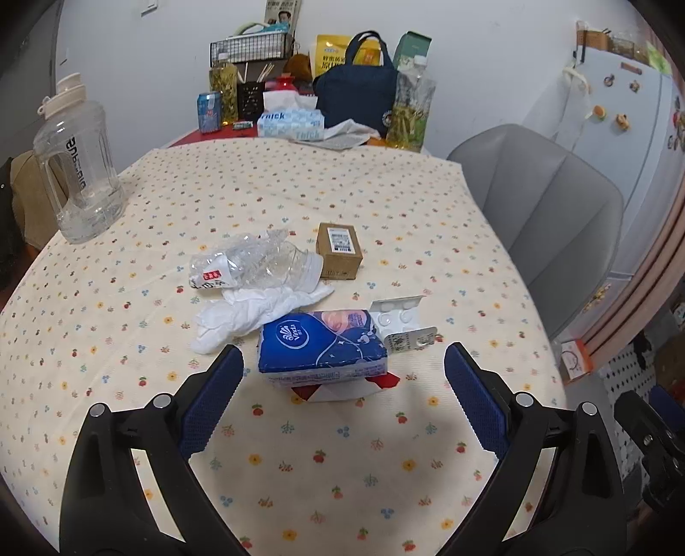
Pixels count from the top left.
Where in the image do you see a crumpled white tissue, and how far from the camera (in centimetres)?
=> (253,312), 15.3 cm
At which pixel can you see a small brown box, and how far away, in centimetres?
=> (340,250), 20.8 cm
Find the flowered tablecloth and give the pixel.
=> (385,205)
